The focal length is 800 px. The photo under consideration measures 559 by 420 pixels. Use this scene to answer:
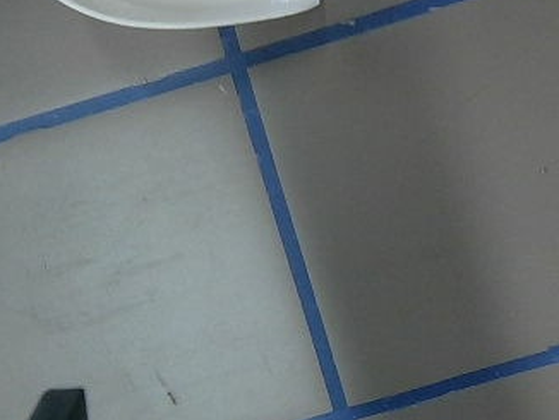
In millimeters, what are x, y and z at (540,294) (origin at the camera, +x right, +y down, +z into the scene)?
(164, 53, 506)

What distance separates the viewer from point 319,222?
0.495m

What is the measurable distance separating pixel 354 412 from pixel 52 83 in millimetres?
280

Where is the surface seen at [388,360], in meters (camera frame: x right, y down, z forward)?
(0.069, 0.096, 0.513)

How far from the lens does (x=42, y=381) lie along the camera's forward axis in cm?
51.2

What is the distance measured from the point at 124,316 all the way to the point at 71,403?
14.86 inches

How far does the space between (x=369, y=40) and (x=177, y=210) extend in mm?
155

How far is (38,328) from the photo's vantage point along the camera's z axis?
505mm

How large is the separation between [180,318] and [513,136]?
23.4 centimetres

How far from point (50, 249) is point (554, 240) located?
0.313 m

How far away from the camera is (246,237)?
0.496 metres

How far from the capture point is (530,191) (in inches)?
19.42

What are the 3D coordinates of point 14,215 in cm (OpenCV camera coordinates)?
(-16.3, 0.3, 49.1)

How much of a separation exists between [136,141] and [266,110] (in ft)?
0.266

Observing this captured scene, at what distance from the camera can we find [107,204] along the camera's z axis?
49.1 centimetres

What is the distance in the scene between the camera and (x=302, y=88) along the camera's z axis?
479 mm

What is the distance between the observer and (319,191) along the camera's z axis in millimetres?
491

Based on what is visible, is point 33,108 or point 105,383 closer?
point 33,108

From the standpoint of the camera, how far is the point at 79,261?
49.7 cm
